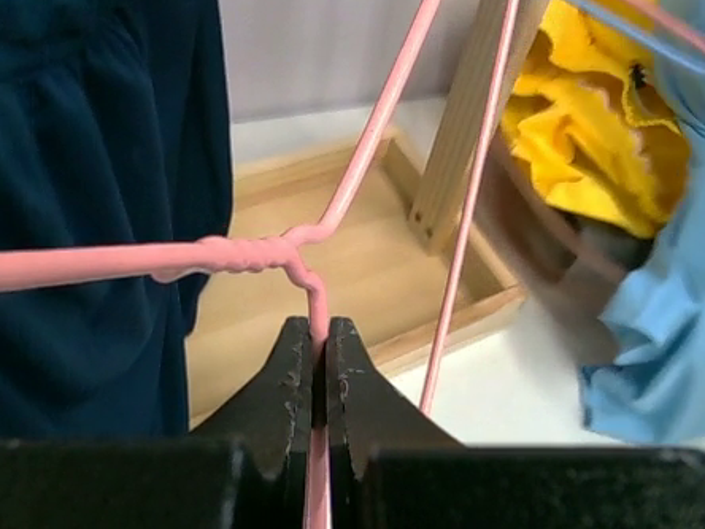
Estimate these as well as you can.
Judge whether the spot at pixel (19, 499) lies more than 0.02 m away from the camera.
Yes
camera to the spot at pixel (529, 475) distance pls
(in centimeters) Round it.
About 3 cm from the camera.
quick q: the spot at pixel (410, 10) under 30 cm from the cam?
No
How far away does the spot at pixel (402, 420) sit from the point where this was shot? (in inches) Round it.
I'd say 3 in.
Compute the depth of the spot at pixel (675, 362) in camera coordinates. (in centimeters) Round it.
Close to 50 cm.
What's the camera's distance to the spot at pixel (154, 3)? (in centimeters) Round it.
Close to 26 cm.
